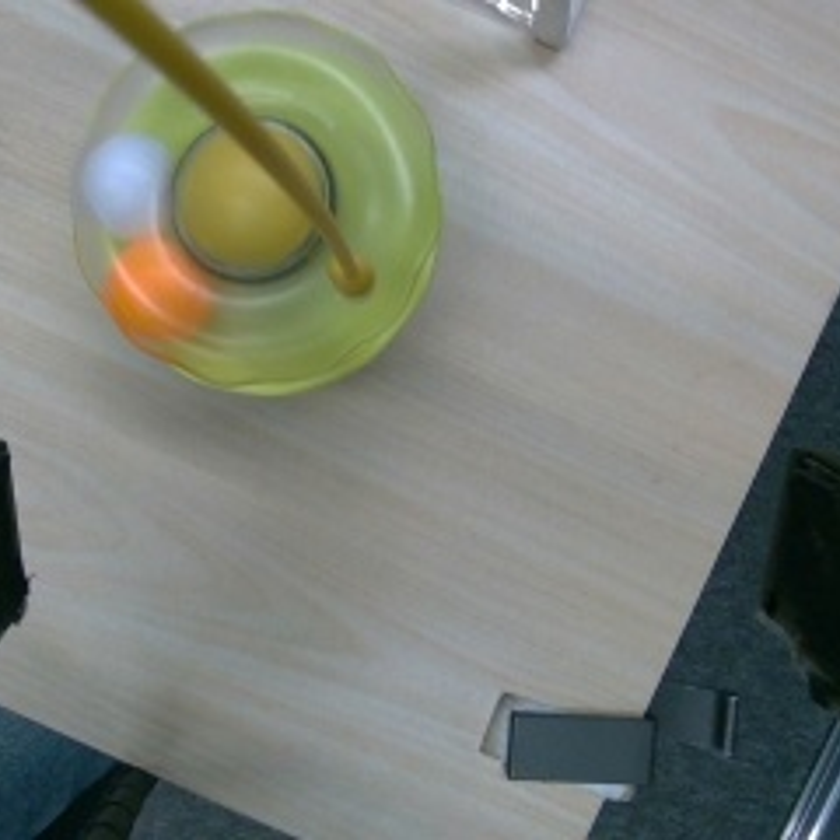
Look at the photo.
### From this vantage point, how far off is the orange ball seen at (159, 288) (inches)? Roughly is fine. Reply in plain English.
The depth of the orange ball seen at (159, 288) is 7 inches.

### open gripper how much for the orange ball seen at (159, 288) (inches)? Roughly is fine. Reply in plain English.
The orange ball seen at (159, 288) is approximately 1 inch in width.

